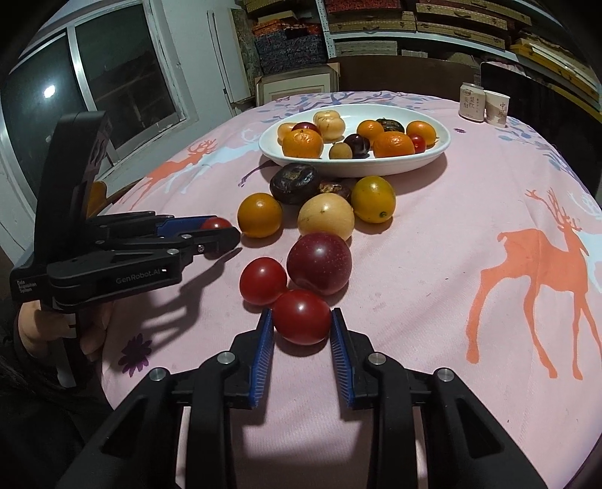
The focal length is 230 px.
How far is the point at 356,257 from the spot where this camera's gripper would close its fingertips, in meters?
0.06

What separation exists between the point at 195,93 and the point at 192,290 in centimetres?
154.5

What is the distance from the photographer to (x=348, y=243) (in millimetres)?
176

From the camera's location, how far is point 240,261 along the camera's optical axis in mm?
181

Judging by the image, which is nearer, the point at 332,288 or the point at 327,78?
the point at 332,288

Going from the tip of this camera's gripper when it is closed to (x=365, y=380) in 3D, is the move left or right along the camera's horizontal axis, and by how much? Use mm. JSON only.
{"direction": "right", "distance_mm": 20}

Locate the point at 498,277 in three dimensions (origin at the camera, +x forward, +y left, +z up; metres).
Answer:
(0.114, -0.132, -0.014)

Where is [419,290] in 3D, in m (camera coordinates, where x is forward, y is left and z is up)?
(0.132, -0.074, -0.022)

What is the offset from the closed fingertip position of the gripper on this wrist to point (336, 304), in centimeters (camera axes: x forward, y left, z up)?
(1.1, -1.9, 0.7)

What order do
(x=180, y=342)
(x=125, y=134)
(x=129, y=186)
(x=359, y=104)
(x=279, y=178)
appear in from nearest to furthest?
(x=180, y=342)
(x=279, y=178)
(x=359, y=104)
(x=129, y=186)
(x=125, y=134)

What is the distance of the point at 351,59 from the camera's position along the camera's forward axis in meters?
1.01

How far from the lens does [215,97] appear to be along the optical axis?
1.22 metres

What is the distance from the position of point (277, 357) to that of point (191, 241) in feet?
0.29

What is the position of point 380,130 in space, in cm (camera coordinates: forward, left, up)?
(24.6, -9.7, 15.6)

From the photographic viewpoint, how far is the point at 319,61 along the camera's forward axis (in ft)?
3.79

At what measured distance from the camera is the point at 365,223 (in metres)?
0.18

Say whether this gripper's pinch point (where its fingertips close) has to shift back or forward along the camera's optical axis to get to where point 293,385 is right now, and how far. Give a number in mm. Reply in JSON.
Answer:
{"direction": "back", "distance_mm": 22}

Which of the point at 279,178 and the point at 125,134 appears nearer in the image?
the point at 279,178

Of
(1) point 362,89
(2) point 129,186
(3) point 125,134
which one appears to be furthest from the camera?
(1) point 362,89

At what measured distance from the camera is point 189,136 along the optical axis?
47.78 inches

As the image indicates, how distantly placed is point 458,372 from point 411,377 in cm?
5.0

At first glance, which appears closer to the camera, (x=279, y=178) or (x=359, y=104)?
(x=279, y=178)

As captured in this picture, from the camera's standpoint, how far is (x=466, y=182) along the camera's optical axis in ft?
0.66

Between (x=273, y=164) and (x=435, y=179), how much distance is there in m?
0.20

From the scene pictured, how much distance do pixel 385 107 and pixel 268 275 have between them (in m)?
0.37

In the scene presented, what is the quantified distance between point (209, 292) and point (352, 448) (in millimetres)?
141

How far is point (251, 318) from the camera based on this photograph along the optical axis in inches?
5.62
